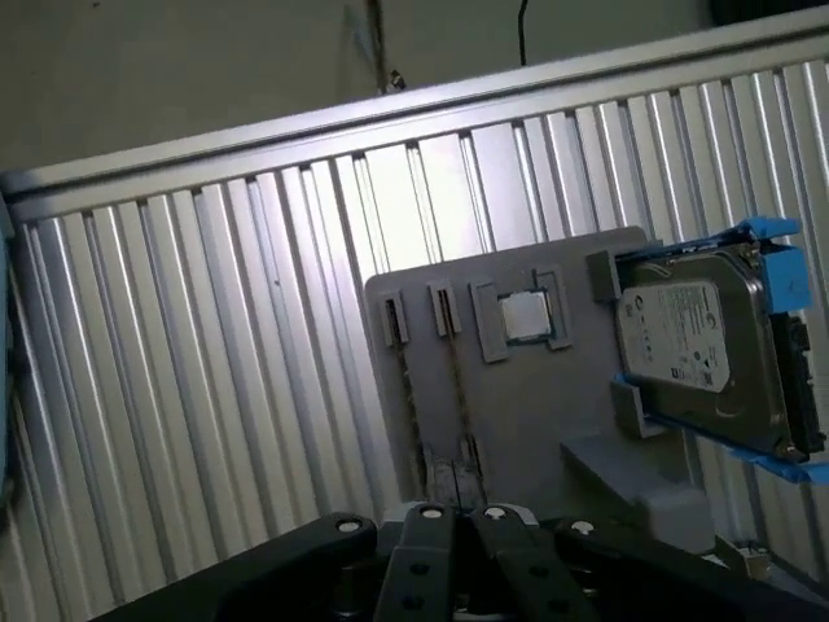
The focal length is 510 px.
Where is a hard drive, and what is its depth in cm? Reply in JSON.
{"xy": [693, 351], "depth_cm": 27.5}
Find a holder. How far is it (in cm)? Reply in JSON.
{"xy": [518, 403], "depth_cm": 36.7}
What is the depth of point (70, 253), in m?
0.36
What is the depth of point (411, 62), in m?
1.02
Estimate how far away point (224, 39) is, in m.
1.05
